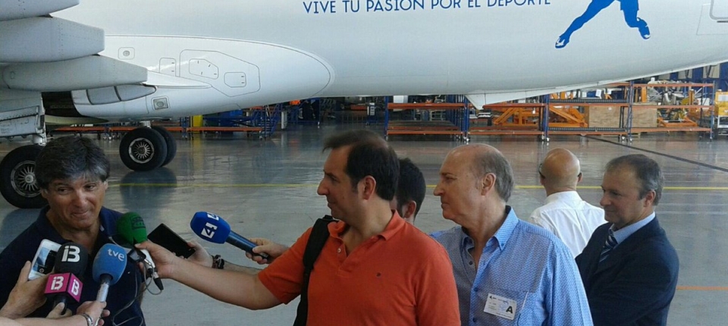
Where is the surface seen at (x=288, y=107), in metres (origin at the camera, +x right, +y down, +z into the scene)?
(-3.06, -2.26, 25.38)

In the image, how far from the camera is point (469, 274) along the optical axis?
86.0 inches

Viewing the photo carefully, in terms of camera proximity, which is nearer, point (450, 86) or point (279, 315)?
point (279, 315)

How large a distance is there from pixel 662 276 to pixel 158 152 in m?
10.3

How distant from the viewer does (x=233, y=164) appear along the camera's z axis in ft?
41.2

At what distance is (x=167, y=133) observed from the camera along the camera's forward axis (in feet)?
38.8

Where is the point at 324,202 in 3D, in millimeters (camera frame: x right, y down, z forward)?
(-544, 533, 8547)

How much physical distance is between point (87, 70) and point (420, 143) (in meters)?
10.5

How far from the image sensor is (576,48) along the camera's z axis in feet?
26.5

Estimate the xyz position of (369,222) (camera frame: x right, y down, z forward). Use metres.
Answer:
(0.02, 0.19, 1.96)

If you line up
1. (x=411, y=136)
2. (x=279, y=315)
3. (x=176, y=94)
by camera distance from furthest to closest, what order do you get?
(x=411, y=136) → (x=176, y=94) → (x=279, y=315)

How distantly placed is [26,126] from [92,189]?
6668 millimetres

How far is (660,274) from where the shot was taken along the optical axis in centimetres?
239

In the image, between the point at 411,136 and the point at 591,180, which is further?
the point at 411,136

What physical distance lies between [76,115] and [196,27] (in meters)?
2.21

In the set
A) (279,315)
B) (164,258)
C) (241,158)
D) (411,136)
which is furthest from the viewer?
(411,136)

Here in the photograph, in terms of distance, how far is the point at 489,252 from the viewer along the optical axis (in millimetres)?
2141

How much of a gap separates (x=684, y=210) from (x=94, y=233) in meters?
7.67

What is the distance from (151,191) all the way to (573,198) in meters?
7.43

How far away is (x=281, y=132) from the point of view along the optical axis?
20.7 m

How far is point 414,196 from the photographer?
107 inches

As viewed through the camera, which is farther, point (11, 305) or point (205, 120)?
point (205, 120)

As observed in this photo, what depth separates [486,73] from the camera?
8547mm
